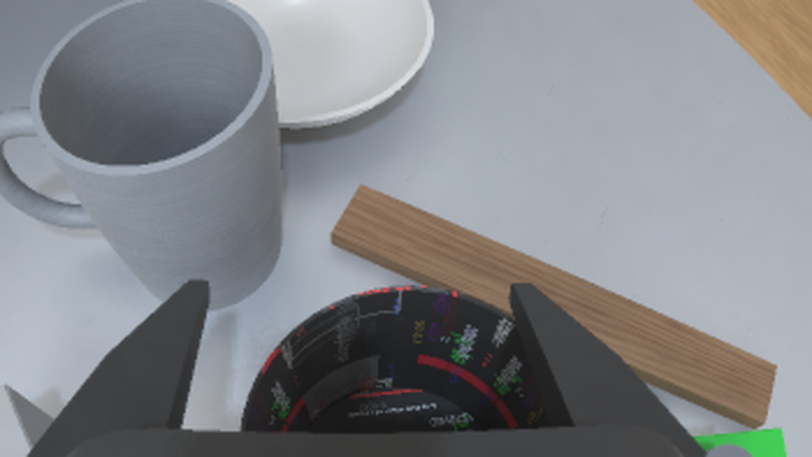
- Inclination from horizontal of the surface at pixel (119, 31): 89°
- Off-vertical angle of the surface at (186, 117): 4°
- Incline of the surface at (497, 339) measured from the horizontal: 87°
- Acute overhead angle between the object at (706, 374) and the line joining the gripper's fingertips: 28°
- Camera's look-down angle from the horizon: 59°
